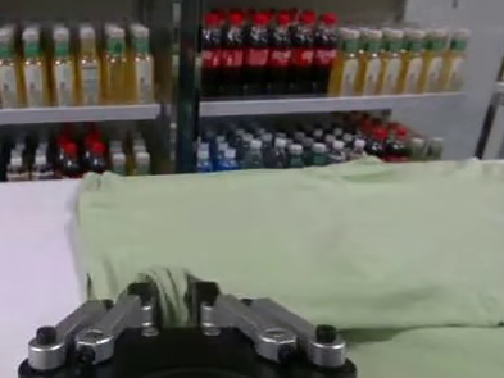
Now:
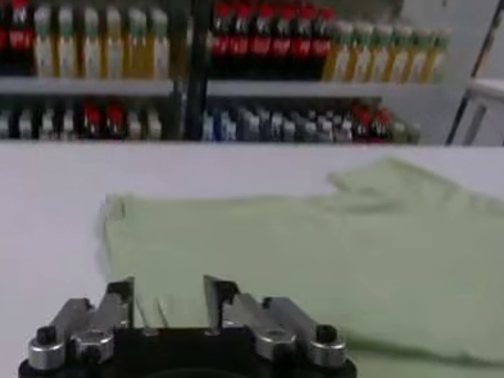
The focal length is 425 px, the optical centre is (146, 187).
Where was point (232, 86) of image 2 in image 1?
[228, 105]
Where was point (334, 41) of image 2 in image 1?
[339, 49]
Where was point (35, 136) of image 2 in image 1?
[2, 175]
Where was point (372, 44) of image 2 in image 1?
[382, 50]
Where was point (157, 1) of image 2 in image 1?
[137, 16]
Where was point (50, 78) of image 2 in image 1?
[16, 107]
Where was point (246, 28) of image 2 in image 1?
[240, 38]
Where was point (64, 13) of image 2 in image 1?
[30, 31]
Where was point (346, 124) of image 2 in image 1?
[359, 142]
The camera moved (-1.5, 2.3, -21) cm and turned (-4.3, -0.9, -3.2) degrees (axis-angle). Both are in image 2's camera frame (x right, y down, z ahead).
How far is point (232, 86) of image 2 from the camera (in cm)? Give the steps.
Match in image 1: (228, 105)
Lens distortion: small
With the camera's turn undone = (228, 105) rotated by (4.3, 0.9, 3.2) degrees = (242, 76)
Parallax in x = 242 − 232 = 10 px
Pixels from centre = 242 − 146 = 96 px
Depth = (focal length × move right − pixels from centre × move ahead) ÷ parallax = (425 × (-1.5) − 96 × (-21)) ÷ 10 = (-637.5 − (-2016)) ÷ 10 = 1378.5 ÷ 10 = 137.8 cm
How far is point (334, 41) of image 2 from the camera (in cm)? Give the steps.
Match in image 1: (339, 49)
Lens distortion: small
With the camera's turn undone = (339, 49) rotated by (4.3, 0.9, 3.2) degrees = (361, 23)
Parallax in x = 361 − 334 = 27 px
Pixels from centre = 361 − 146 = 215 px
Depth = (focal length × move right − pixels from centre × move ahead) ÷ parallax = (425 × (-1.5) − 215 × (-21)) ÷ 27 = (-637.5 − (-4515)) ÷ 27 = 3877.5 ÷ 27 = 143.6 cm
